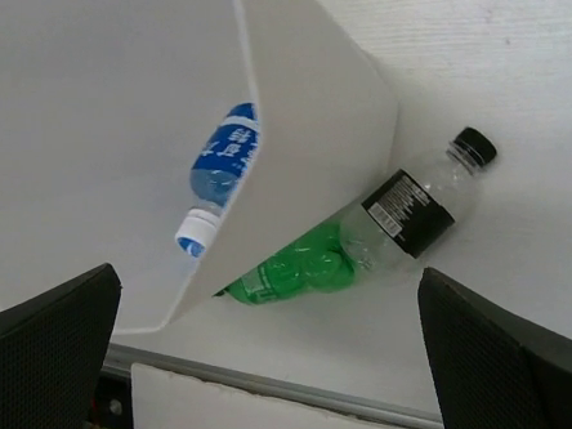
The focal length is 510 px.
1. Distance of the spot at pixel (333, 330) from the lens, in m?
Its depth is about 0.479 metres.
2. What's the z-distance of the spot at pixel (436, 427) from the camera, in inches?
17.4 inches.
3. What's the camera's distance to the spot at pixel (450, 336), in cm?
It's about 11.9 centimetres away.
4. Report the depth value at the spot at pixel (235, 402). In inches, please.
Maybe 21.2 inches.
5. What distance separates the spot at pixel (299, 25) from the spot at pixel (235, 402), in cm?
Looks like 43.0 centimetres.
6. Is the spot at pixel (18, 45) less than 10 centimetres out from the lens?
No
